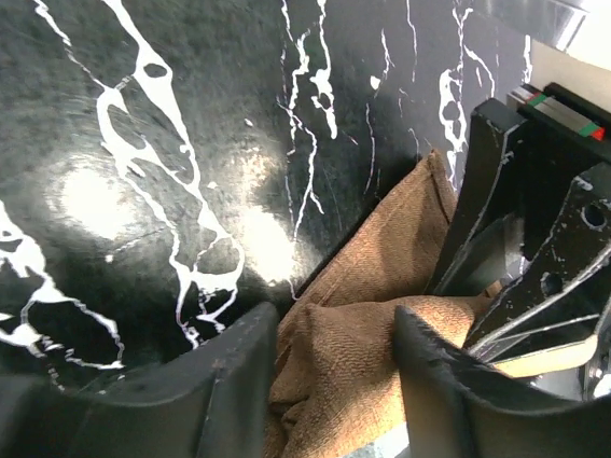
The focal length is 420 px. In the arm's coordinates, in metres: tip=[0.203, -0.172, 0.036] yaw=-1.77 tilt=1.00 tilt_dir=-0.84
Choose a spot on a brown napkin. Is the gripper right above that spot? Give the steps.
Brown napkin: at (334, 399)
Going straight down, the gripper lands at: (305, 306)
Error right in the image ≈ -0.008 m, ignoring height (the point only appears right of the landing spot because of the viewpoint)
Error up in the image ≈ -0.026 m
Image right, in the arm's axes = (cos(yaw), sin(yaw)) = (cos(-1.77), sin(-1.77)) = (-0.198, -0.980)
Image up, in the arm's axes = (-sin(yaw), cos(yaw)) = (0.980, -0.198)
Move = error right * image right + error up * image up = -0.008 * (-0.198, -0.980) + (-0.026) * (0.980, -0.198) = (-0.024, 0.013) m
New position = tip + move = (0.203, -0.172) + (-0.024, 0.013) = (0.179, -0.159) m
Distance to move = sqrt((-0.024)^2 + 0.013^2) = 0.027 m
Lined up (within 0.02 m)? 0.027 >= 0.02, so no
